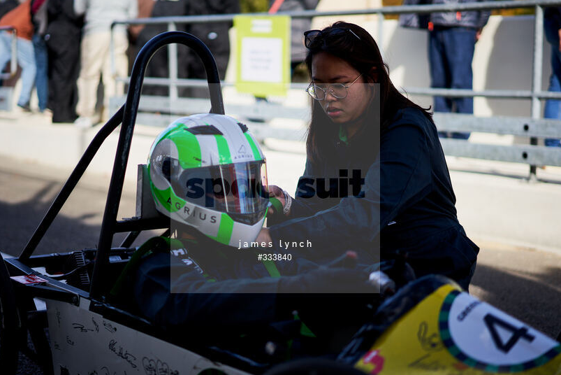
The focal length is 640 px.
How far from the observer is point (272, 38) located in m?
7.23

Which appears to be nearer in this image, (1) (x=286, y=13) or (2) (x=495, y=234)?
(2) (x=495, y=234)

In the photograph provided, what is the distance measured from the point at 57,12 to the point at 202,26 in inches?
114

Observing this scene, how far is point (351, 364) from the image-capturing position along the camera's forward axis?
1.67 m

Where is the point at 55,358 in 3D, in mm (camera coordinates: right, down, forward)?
(-891, 677, 2525)

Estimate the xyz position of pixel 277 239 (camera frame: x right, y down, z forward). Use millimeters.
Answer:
(-11, 209, 2572)

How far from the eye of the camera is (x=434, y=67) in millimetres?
6640

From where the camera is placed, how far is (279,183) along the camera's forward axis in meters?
6.93

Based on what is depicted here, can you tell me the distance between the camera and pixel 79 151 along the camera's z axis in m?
8.81

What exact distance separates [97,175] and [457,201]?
4.76m

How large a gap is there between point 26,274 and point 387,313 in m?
1.66

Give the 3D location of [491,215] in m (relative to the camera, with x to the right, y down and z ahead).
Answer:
(1.81, 0.24, 5.50)

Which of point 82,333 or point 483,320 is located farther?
point 82,333

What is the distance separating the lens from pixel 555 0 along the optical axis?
5310 mm

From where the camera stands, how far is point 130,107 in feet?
7.73

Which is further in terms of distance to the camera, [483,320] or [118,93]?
[118,93]

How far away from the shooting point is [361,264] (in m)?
2.37

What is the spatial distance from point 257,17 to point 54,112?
4.23 metres

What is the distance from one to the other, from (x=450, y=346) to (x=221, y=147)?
3.66 ft

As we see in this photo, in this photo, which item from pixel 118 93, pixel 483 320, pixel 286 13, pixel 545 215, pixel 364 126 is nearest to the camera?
pixel 483 320

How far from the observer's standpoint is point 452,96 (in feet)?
20.0

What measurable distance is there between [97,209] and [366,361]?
5.11m

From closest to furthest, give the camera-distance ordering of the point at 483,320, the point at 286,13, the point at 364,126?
1. the point at 483,320
2. the point at 364,126
3. the point at 286,13
